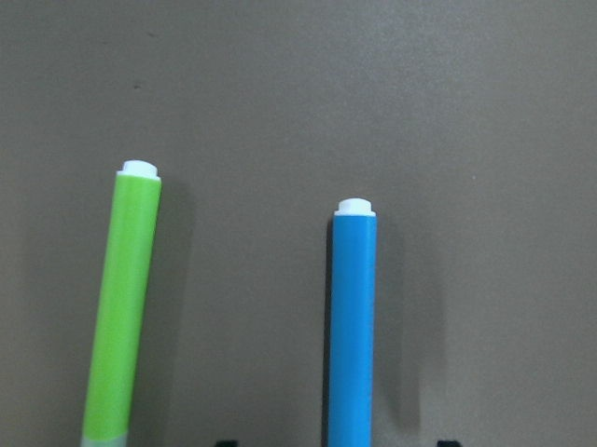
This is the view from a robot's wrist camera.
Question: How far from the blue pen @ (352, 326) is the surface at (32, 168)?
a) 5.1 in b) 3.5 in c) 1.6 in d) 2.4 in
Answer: a) 5.1 in

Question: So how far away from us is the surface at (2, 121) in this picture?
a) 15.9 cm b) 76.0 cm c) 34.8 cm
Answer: a) 15.9 cm

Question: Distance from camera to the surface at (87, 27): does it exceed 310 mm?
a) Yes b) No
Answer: b) No

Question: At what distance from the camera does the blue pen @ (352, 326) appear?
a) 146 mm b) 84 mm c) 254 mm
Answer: a) 146 mm

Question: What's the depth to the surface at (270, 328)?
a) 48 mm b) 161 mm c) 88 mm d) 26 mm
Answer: b) 161 mm

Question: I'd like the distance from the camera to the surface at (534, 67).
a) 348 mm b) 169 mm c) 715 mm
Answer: b) 169 mm

